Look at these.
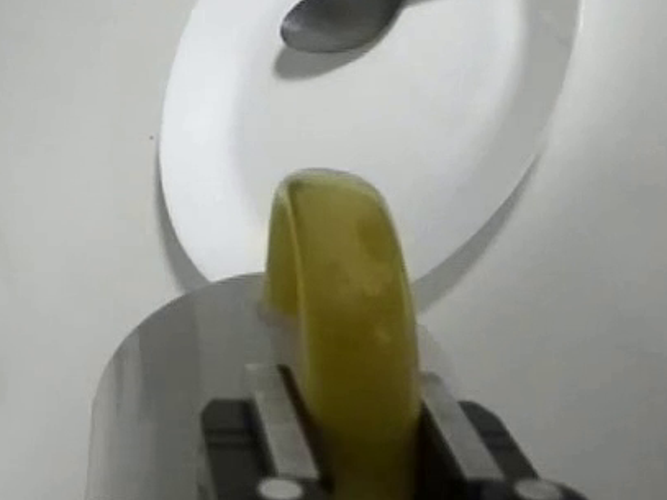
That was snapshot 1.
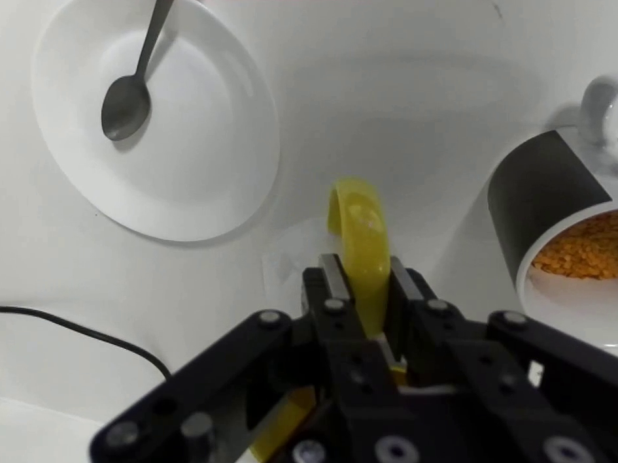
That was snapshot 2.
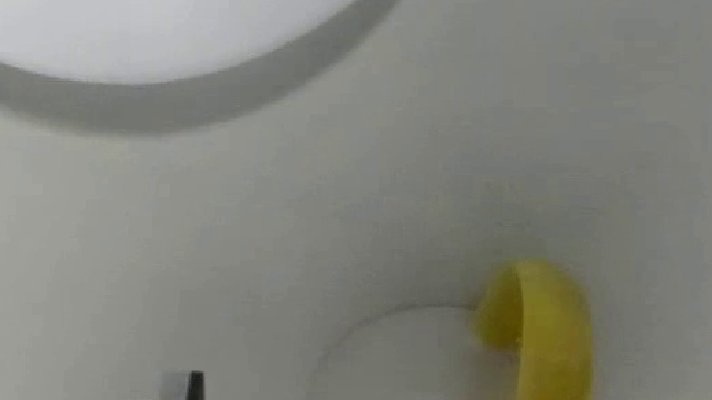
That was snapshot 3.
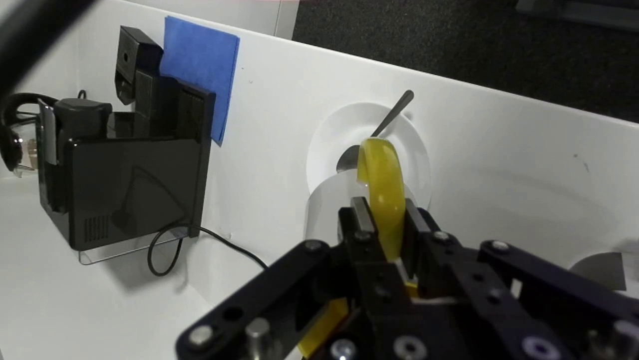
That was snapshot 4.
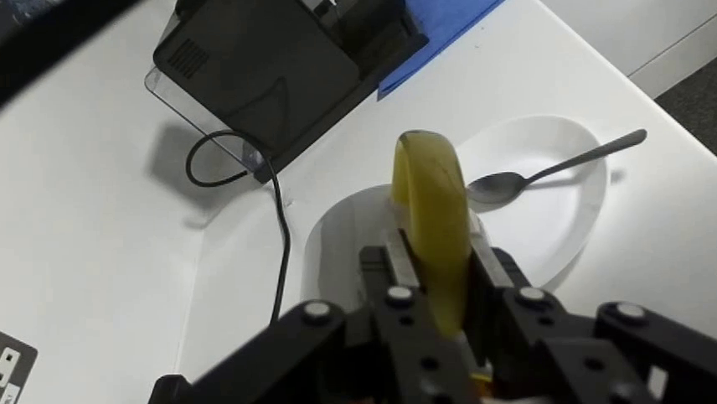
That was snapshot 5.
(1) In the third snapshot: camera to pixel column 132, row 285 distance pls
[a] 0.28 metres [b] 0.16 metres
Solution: a
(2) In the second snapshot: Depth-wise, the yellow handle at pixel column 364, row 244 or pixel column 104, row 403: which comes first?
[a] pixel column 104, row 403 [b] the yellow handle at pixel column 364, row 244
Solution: b
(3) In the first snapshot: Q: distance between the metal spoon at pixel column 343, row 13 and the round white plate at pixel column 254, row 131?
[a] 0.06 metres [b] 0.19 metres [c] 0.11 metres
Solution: a
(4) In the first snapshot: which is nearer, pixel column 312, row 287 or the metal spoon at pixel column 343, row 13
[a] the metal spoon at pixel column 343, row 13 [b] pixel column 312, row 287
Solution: b
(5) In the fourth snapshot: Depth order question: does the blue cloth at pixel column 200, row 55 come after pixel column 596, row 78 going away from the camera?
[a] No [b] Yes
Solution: a
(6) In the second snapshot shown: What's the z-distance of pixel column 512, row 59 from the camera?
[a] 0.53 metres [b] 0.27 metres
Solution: b
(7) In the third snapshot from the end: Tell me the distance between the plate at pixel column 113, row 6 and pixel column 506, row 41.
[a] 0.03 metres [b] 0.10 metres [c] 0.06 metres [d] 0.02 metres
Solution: b
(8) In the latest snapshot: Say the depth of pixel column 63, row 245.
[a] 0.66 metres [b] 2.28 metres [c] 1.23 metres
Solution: a
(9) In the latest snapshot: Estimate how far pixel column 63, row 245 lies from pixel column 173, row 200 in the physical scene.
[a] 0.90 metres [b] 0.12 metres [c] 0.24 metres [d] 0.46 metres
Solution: c
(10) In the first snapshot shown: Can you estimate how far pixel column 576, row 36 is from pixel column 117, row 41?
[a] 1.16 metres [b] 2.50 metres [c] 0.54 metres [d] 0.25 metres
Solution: d
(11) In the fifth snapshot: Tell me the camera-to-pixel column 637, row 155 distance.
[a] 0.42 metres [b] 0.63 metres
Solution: a
